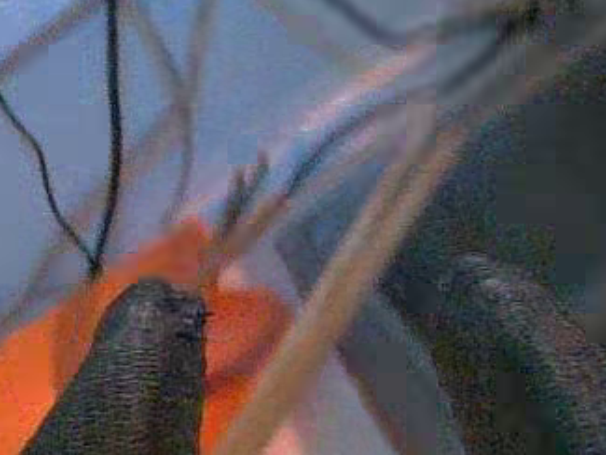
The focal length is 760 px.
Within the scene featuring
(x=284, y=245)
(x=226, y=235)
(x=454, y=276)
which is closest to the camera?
(x=454, y=276)

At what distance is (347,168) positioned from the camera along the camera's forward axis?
0.546 meters

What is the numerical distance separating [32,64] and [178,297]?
46.4cm

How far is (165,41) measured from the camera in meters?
0.524

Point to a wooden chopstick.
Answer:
(314, 329)

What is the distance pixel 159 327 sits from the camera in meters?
0.084

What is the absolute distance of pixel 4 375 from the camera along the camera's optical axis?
0.434 meters

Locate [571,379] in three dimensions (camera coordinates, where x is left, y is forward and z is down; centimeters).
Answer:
(-2.5, 7.2, 1.5)

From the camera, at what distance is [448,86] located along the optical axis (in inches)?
22.25

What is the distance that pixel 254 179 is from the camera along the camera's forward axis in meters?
0.377

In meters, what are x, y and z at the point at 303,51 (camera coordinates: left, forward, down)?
(0.000, 0.552, -0.128)

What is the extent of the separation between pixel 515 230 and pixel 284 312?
0.187 meters

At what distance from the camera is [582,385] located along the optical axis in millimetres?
71

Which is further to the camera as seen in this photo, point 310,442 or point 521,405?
point 310,442

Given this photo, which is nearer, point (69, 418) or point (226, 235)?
point (69, 418)

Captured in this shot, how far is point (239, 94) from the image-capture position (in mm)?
551

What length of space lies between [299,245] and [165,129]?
0.140 meters

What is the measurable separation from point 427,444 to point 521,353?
19.6 cm
